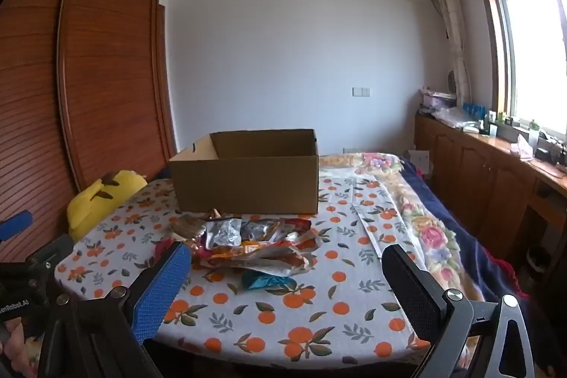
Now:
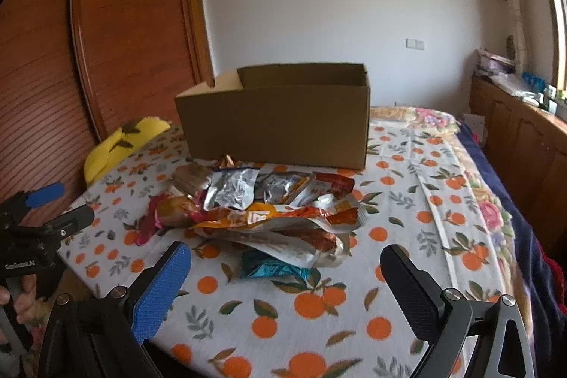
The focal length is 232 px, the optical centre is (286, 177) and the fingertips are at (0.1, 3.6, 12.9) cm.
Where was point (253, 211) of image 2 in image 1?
[247, 245]
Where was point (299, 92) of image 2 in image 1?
[267, 162]
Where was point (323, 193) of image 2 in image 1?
[290, 232]
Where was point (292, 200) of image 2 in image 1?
[269, 238]
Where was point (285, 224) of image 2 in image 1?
[269, 253]
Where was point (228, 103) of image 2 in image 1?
[211, 169]
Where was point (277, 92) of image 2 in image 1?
[252, 162]
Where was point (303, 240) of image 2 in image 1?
[283, 261]
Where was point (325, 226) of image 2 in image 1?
[296, 250]
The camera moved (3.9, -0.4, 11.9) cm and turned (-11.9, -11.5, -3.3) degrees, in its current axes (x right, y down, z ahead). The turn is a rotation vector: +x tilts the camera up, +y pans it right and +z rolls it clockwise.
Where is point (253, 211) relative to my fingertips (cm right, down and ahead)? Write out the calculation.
In image 1: (247, 245)
Lens distortion: small
Without the rotation = (247, 245) rotated by (11.9, 11.5, 3.3) degrees = (292, 193)
Shift in x = 292 - 253 = 39 px
Pixels from centre = 292 - 286 = 6 px
Depth = (focal length * move right - pixels from centre * move ahead) / shift = (232 * 3.9 - 6 * 11.9) / 39 = (904.8 - 71.4) / 39 = 833.4 / 39 = 21.4 cm
Right of the camera = (x - centre x) * depth / focal length = (253 - 286) * 21.4 / 232 = -3.0 cm
Down from the camera = (y - centre y) * depth / focal length = (211 - 177) * 21.4 / 232 = 3.1 cm
From the fingertips = (right, down, depth) - fingertips = (-3.0, 3.1, 21.4) - (0.1, 3.6, 12.9) = (-3.1, -0.5, 8.5) cm
Would the fingertips close on that exact spot? no
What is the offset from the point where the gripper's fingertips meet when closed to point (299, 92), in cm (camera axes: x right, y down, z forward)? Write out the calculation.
In image 1: (267, 162)
Lens distortion: too large to triangulate
Estimated depth ~ 28.0 cm
Right of the camera ~ 1.6 cm
Down from the camera ~ -10.7 cm
From the fingertips = (right, down, depth) - fingertips = (1.6, -10.7, 28.0) - (0.1, 3.6, 12.9) = (1.5, -14.3, 15.1) cm
Would the fingertips close on that exact spot? no
